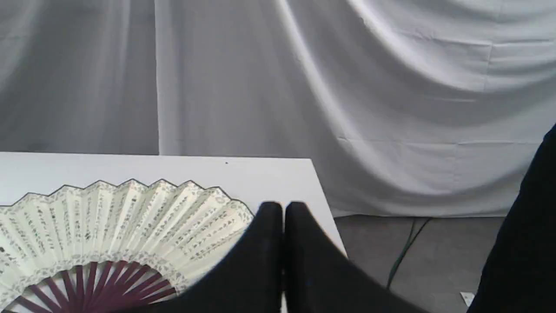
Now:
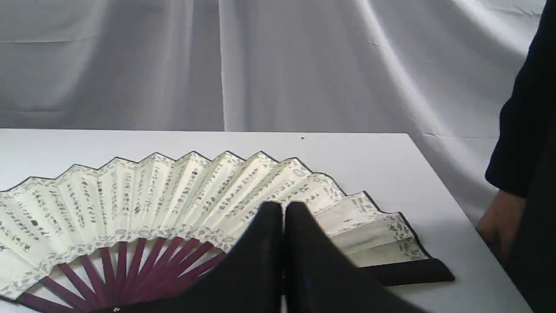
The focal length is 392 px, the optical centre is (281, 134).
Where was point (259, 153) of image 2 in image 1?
[189, 182]
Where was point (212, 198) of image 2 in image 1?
[149, 224]
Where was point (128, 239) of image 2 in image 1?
[83, 262]
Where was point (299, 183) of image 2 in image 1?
[220, 210]
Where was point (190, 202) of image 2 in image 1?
[131, 228]
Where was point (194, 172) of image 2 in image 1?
[134, 199]
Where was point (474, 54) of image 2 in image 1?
[382, 71]
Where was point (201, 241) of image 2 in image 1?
[141, 264]
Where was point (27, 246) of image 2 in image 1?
[0, 271]
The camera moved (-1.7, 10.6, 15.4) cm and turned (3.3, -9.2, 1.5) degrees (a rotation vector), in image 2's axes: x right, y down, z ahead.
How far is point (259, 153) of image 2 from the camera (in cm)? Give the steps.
Same point in image 1: (189, 182)
Lens distortion: small
Without the rotation = (189, 182) rotated by (-3.3, 9.2, -1.5) degrees = (255, 205)
Disparity in y = 205 - 153 = 52 px
Pixels from centre = 205 - 134 = 71 px
Depth = (focal length * move down - pixels from centre * move ahead) / disparity = (392 * 10.6 - 71 * 15.4) / 52 = (4155.2 - 1093.4) / 52 = 3061.8 / 52 = 58.9 cm
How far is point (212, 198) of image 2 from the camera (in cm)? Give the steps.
Same point in image 1: (149, 224)
Lens distortion: small
Without the rotation = (149, 224) rotated by (-3.3, 9.2, -1.5) degrees = (217, 247)
Disparity in y = 247 - 198 = 49 px
Pixels from centre = 247 - 134 = 113 px
Depth = (focal length * move down - pixels from centre * move ahead) / disparity = (392 * 10.6 - 113 * 15.4) / 49 = (4155.2 - 1740.2) / 49 = 2415 / 49 = 49.3 cm
